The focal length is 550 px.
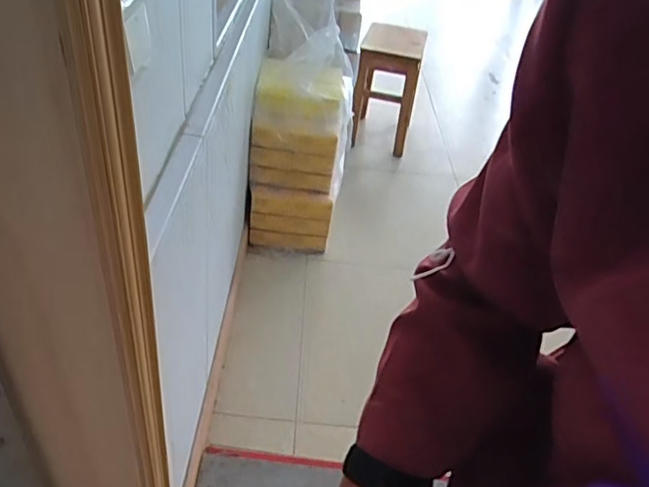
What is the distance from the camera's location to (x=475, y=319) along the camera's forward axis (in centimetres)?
39.4

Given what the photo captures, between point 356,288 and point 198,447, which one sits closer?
point 198,447

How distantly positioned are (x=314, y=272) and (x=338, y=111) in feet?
1.81

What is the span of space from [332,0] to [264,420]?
1.39 metres

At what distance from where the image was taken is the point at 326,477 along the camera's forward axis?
4.136 ft

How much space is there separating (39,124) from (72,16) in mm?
95

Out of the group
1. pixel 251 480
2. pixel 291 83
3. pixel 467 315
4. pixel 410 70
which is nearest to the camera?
pixel 467 315

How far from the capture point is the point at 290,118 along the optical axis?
166.6cm

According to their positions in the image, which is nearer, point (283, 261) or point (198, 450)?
point (198, 450)

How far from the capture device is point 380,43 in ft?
7.18

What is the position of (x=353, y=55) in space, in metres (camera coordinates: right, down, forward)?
(0.103, -0.661, 1.912)

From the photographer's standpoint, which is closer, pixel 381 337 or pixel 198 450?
pixel 198 450

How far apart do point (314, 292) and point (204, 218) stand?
456 millimetres

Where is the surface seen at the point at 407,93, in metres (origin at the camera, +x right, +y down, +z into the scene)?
(0.359, -0.646, 2.363)

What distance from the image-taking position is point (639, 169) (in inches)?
8.16

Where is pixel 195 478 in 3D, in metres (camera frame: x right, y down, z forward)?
(-0.284, 0.515, 1.213)

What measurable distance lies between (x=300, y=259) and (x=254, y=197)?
0.935ft

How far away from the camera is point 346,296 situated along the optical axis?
1868 millimetres

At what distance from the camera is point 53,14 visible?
353 millimetres

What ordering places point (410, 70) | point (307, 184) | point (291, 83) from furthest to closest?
1. point (410, 70)
2. point (307, 184)
3. point (291, 83)

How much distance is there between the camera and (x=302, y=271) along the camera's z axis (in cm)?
188.8

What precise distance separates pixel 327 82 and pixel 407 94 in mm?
795

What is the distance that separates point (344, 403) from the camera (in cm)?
142.8
